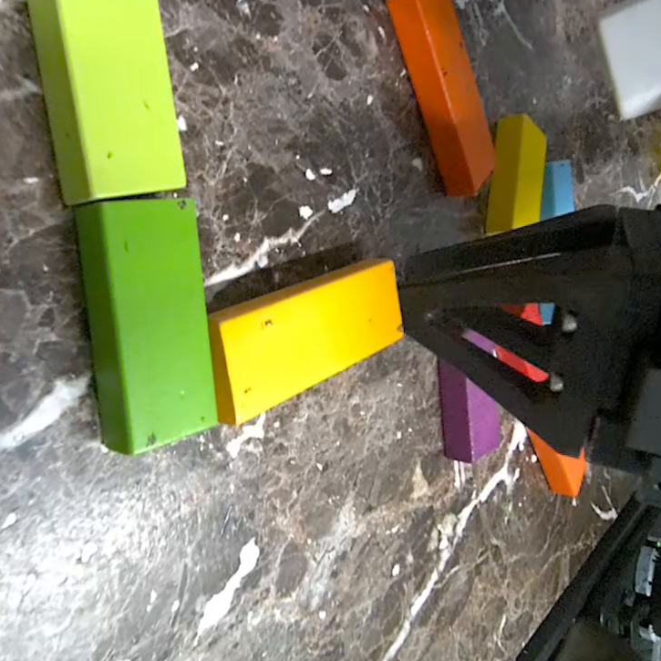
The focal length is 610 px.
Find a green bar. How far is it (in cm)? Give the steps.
Pixel: (149, 323)
Opposite edges: (132, 199), (163, 445)
Span in the image = sqrt((163 - 132)^2 + (445 - 199)^2) = 248 px
True span ≈ 6.0 cm
Distance from the camera = focal length * true span / span in the image = 610 * 6.0 / 248 = 14.8 cm
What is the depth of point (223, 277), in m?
0.20
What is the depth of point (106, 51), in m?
0.15
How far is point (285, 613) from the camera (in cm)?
21.3
